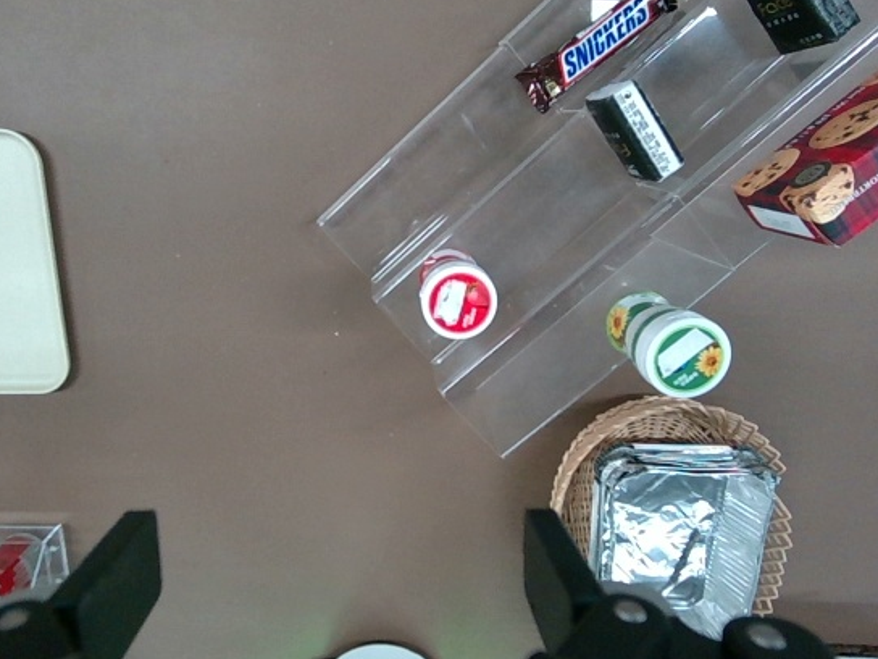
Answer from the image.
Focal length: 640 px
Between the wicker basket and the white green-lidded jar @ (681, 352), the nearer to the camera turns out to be the white green-lidded jar.
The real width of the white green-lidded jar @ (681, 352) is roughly 4.9 cm.
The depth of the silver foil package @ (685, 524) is 60.3 cm.
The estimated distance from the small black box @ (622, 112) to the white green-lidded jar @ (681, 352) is 16.6 cm.
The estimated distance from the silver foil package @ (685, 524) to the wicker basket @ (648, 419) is 10.0 cm.
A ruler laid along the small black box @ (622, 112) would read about 7.4 cm.
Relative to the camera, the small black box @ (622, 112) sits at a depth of 43.3 cm.
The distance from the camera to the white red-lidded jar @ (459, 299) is 42.0 cm.
